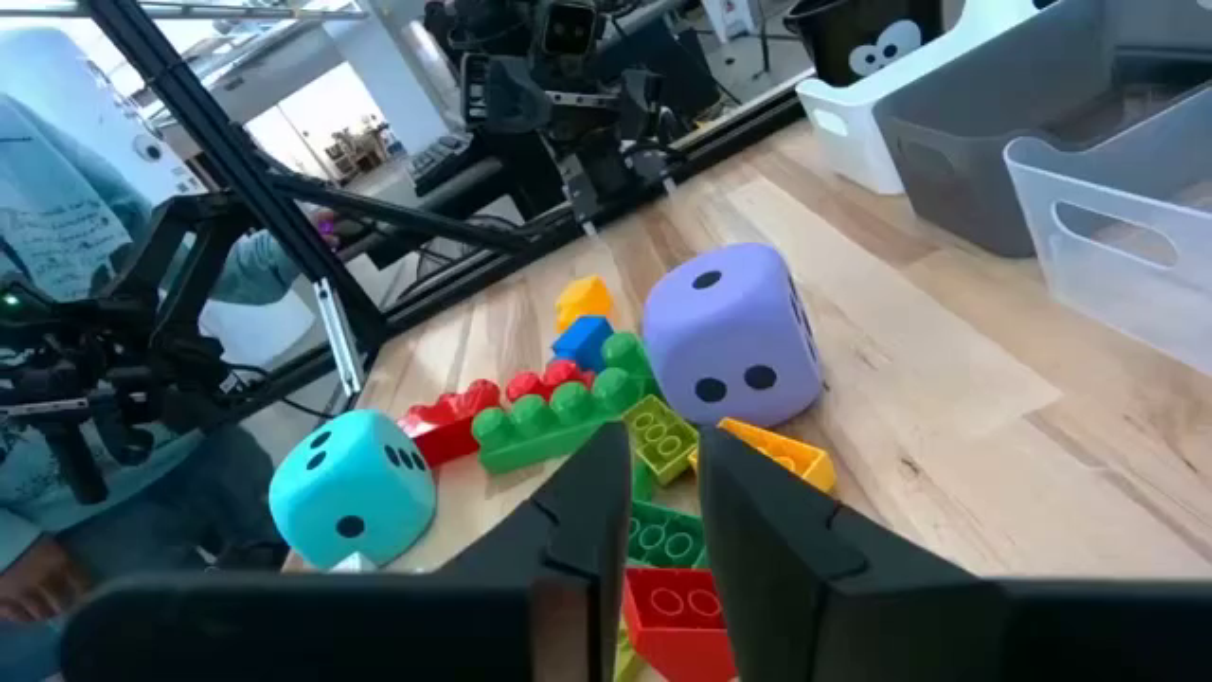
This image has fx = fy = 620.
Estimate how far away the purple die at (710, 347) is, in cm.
32.3
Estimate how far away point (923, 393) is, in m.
0.309
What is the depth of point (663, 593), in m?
0.237
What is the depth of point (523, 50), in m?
0.569
